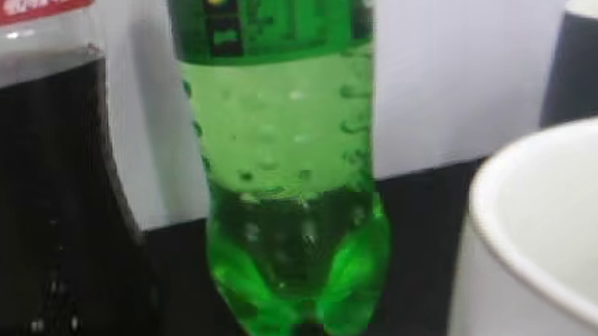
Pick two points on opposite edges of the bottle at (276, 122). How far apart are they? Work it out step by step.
Physical span ≈ 5.3 cm
Opposite edges: (196, 128), (372, 116)
Apparent span = sqrt((372 - 196)^2 + (128 - 116)^2) = 176 px
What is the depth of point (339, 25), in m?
0.181
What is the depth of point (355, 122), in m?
0.198
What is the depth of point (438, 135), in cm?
33.3
